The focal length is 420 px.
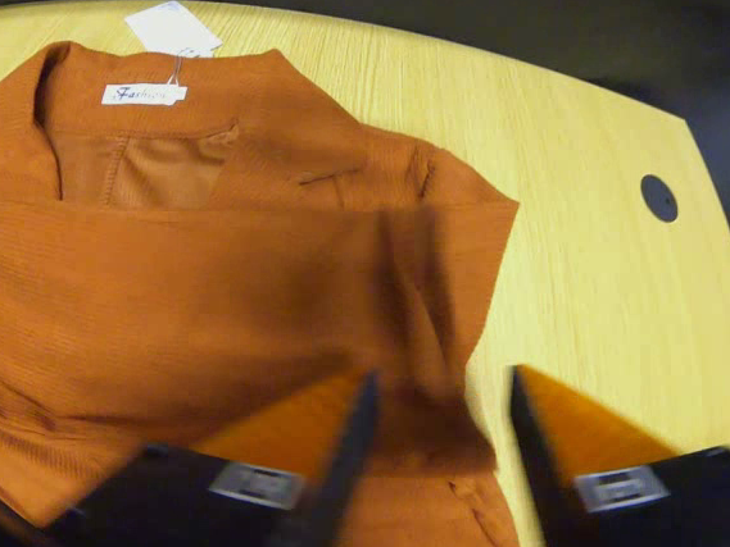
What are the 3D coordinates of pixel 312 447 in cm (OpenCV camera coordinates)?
(-1.6, 5.2, 10.0)

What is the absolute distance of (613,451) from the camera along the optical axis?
0.08 meters

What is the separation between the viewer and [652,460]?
0.242ft

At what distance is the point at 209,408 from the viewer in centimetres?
19.1

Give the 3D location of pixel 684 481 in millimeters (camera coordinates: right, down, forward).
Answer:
(64, 57, 59)

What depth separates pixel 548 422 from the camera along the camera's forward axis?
0.341 ft

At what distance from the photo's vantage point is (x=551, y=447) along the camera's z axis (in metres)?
0.09

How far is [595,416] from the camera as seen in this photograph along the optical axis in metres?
0.10

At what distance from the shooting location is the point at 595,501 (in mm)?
62

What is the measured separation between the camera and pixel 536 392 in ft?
0.40

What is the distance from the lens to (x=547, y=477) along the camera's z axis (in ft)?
0.28
